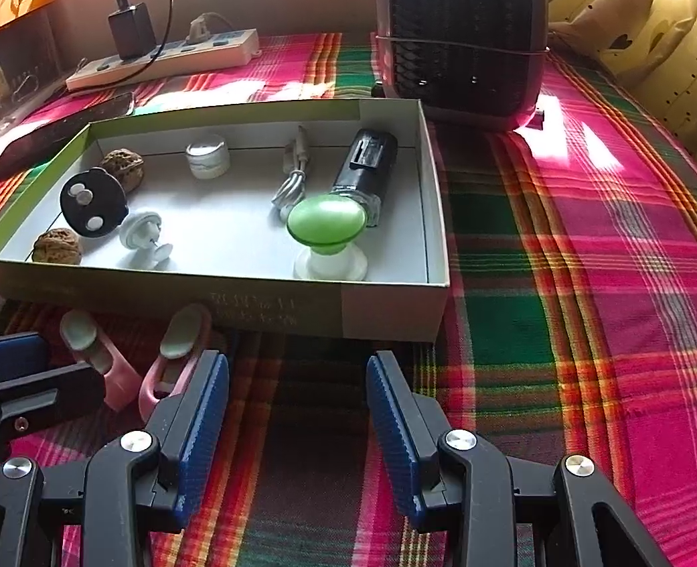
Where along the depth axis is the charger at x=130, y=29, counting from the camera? Looks like 36.7 cm.
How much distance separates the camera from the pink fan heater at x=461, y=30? It's about 21.8 cm away.
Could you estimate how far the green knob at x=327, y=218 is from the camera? It's 16.3 cm away.
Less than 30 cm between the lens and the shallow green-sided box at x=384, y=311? Yes
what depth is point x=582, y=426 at Around 13.4 cm.
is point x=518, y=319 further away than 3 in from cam Yes
